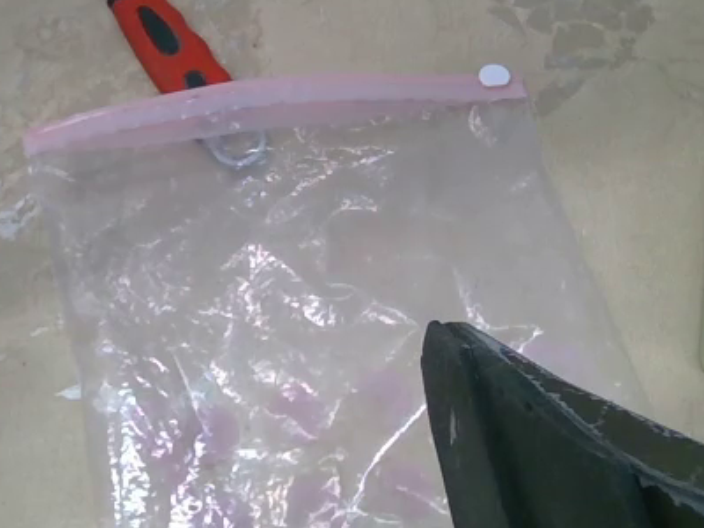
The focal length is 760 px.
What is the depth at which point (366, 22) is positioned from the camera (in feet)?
1.392

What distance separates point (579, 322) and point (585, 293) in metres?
0.015

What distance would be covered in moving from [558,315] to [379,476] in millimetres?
114

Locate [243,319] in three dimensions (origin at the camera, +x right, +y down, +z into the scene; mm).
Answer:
(-54, 27, 369)

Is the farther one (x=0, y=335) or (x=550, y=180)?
(x=550, y=180)

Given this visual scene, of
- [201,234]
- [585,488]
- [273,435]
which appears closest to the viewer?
[585,488]

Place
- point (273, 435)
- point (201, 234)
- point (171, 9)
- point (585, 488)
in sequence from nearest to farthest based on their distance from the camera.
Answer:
point (585, 488) < point (273, 435) < point (201, 234) < point (171, 9)

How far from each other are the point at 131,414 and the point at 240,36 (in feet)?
0.707

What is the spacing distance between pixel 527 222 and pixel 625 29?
0.425 feet

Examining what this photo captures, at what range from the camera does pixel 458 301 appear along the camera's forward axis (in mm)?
376

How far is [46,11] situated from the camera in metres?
0.421

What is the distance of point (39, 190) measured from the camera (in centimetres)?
38.6

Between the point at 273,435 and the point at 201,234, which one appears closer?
the point at 273,435

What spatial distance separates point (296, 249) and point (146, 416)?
0.357 feet

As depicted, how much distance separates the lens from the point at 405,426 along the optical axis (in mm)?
357

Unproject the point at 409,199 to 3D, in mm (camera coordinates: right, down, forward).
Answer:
(28, -33, 391)

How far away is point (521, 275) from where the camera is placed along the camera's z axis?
0.381m

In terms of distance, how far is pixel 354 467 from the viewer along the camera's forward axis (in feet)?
1.151

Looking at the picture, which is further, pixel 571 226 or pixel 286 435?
pixel 571 226

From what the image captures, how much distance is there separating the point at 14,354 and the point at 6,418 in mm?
31

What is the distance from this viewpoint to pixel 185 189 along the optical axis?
389mm

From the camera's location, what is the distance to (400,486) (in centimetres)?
34.9

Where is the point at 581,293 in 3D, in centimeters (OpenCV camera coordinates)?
(10.8, 1.3, 37.9)
